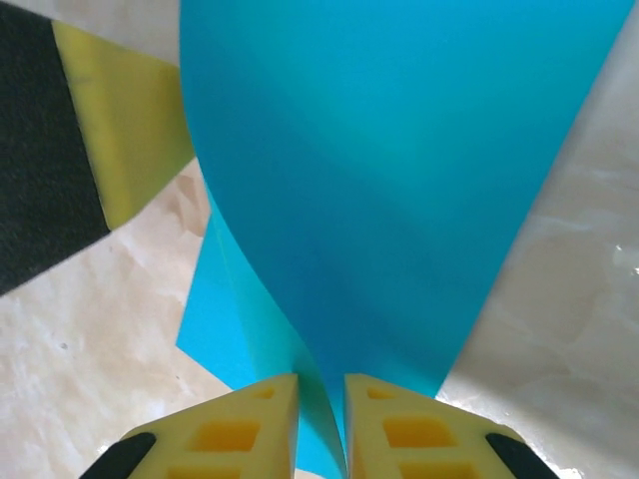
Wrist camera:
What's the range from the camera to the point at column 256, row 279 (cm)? approximately 11.5 centimeters
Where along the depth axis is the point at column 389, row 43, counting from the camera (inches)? approximately 4.0 inches
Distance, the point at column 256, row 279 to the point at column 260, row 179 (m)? approximately 0.030 meters
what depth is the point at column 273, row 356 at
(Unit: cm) approximately 11.0 centimeters
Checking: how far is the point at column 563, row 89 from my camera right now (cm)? approximately 8.7 centimeters
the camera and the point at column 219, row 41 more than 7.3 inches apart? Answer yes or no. no
